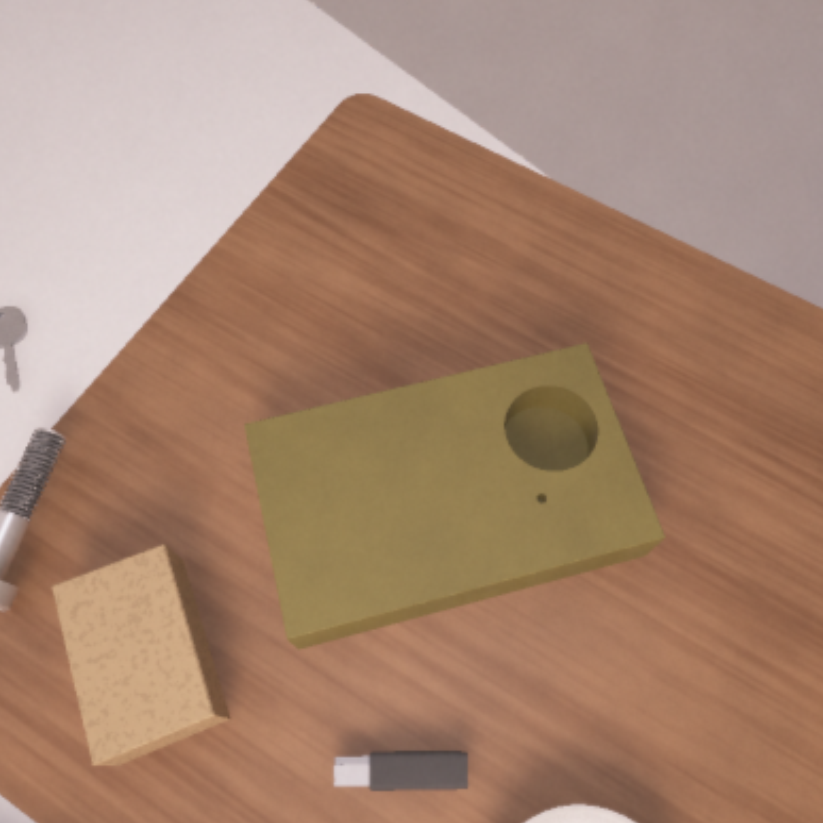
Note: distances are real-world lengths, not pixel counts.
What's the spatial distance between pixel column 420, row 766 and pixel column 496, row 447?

roughly 5.7 in

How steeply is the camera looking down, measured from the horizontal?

roughly 64°

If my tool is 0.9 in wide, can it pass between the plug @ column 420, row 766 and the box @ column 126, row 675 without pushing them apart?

yes

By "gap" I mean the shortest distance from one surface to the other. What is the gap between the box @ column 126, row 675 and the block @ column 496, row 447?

roughly 1.5 in

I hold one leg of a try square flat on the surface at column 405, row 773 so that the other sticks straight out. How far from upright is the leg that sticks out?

roughly 0°

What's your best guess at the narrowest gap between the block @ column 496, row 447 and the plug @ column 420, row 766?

roughly 2.0 in

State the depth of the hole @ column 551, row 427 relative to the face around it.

roughly 0.9 in

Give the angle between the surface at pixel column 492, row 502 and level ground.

roughly 0°

